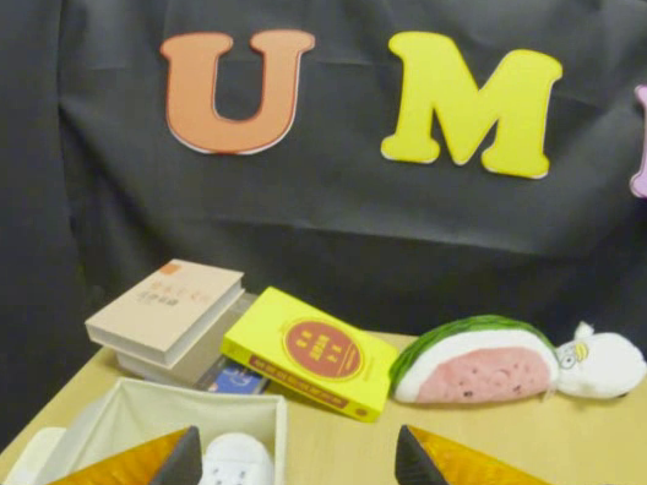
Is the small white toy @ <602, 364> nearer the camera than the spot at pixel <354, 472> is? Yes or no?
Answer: No.
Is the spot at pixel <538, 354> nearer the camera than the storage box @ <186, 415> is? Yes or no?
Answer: No.
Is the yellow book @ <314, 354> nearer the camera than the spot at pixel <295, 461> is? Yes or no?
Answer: No.
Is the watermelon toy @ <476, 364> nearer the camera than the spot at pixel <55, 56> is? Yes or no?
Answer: Yes.
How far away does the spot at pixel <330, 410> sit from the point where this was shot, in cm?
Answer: 56.5
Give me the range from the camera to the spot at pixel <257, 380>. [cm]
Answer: 58.1
